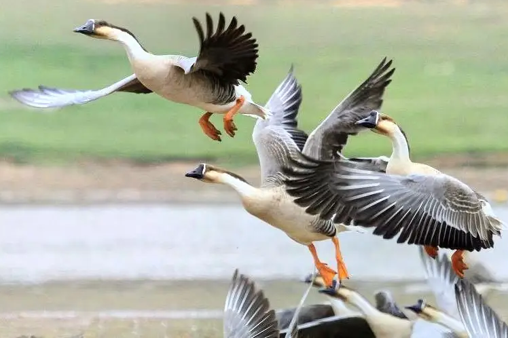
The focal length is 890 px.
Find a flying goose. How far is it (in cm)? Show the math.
Pixel: (174, 74)
Opposite edges: (9, 92), (254, 70)
Size in the image = √((254 - 9)² + (92 - 70)²) = 246 px
Physical size ≈ 98.0 cm
Distance = focal length · physical size / size in the image = 890 · 98.0 / 246 = 354.6 cm
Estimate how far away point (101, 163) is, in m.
4.874
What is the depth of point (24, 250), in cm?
491.1
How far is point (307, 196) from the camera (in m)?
3.453
